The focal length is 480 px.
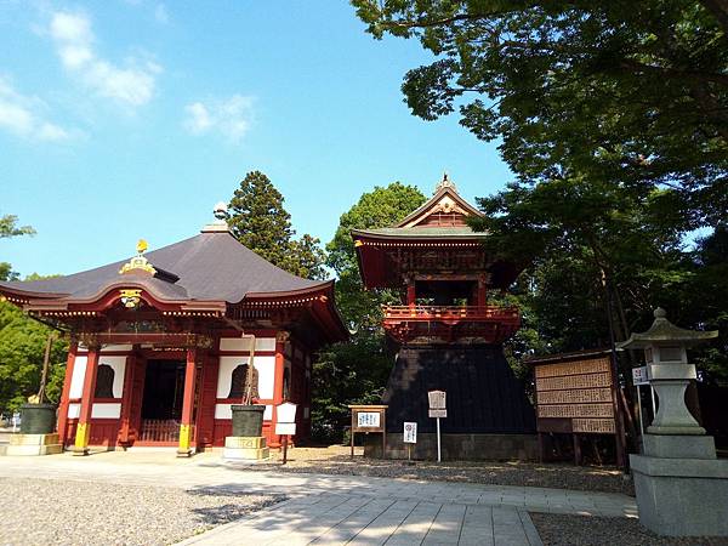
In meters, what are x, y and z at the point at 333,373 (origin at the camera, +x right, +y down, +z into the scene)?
(-1.79, 5.78, 27.61)

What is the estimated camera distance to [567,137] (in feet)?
27.0

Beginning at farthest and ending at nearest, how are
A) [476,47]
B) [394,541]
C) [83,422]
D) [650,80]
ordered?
[83,422]
[476,47]
[650,80]
[394,541]

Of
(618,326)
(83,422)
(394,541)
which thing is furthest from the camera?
(618,326)

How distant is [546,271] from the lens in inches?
887

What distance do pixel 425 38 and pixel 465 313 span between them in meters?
11.6

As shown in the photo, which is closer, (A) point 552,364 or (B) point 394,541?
(B) point 394,541

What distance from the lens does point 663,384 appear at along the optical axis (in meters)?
6.88

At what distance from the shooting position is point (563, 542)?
5461mm

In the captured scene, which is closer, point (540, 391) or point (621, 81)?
point (621, 81)

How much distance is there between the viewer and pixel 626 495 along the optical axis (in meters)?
8.98

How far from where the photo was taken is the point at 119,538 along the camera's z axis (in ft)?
17.1

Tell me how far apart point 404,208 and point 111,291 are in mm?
20428

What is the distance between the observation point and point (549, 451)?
15.5 metres

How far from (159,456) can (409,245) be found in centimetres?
1083

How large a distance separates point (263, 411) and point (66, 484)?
21.1ft

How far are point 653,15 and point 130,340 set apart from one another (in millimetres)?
15516

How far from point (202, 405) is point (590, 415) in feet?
39.9

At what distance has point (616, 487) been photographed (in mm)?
9969

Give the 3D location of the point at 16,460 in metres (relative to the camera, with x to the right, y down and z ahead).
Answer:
(-8.97, 4.84, 12.34)

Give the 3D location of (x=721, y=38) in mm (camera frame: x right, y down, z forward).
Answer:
(4421, -2905, 5914)

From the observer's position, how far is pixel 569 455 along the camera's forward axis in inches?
633

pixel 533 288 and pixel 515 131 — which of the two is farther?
pixel 533 288
